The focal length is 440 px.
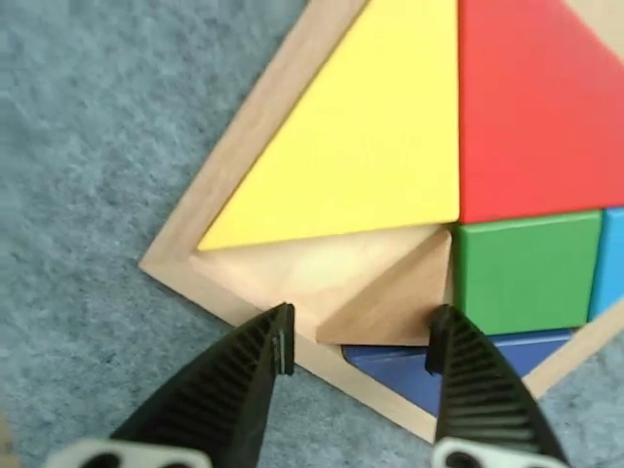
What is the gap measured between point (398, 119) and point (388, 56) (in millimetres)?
14

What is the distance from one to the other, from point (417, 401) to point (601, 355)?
5.8 centimetres

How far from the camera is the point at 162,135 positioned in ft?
0.366

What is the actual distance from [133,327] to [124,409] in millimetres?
35

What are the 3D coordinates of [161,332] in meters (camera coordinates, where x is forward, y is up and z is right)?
(0.137, -0.031, -0.050)

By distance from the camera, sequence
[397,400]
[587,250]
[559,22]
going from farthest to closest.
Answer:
[397,400] → [587,250] → [559,22]

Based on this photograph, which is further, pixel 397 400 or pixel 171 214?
pixel 397 400

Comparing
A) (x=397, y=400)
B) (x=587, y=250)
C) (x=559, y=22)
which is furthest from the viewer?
(x=397, y=400)

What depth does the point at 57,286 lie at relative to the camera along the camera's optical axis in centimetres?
13.0

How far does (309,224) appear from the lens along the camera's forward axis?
4.34 inches

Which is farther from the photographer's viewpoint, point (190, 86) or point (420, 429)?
point (420, 429)

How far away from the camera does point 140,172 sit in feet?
0.379

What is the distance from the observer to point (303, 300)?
127 mm

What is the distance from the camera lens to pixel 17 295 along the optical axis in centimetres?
13.2

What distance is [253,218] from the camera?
0.110 meters

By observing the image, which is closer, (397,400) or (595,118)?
(595,118)

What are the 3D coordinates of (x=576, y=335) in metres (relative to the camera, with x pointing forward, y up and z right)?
(0.125, -0.029, 0.072)

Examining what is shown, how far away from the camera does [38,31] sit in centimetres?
10.2

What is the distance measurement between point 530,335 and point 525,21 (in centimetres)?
8.2

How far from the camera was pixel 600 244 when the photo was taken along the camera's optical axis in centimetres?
11.0

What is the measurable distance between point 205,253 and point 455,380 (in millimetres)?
70

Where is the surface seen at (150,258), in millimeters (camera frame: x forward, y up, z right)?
(117, -6, -46)

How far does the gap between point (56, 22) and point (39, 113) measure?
23mm
